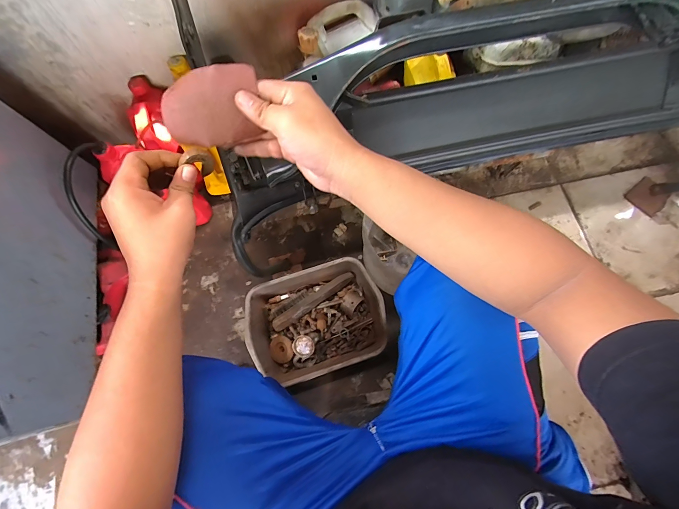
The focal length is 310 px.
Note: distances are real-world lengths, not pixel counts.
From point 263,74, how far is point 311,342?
2.431 ft

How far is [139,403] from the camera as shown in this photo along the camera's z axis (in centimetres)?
28.7

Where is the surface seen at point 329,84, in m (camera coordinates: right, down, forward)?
(-0.017, -0.279, 0.501)

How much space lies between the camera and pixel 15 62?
2.226ft

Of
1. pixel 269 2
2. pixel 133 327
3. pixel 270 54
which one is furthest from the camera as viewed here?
pixel 270 54

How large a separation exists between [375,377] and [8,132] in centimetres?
98.4

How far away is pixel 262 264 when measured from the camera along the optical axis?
3.042 feet

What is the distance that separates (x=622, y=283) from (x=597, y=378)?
93 mm

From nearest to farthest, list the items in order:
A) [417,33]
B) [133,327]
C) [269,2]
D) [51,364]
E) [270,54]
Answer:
[133,327] → [417,33] → [51,364] → [269,2] → [270,54]

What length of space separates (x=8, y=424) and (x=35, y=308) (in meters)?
0.200

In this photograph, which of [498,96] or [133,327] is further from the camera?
[498,96]

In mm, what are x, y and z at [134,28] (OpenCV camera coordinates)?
(-453, -497, 672)

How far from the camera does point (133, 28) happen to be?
26.46 inches

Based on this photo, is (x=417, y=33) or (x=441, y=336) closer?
(x=441, y=336)

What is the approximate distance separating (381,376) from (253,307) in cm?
39.4

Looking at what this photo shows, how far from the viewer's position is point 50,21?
623 millimetres

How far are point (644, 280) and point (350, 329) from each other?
0.894 metres

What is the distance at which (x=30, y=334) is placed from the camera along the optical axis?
1.859 ft

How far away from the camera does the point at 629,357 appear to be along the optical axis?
22.0 centimetres

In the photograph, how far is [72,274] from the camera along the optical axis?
682 mm

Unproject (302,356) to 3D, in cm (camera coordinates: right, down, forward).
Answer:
(-9.5, 26.2, 78.3)

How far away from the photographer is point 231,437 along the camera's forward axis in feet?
1.247
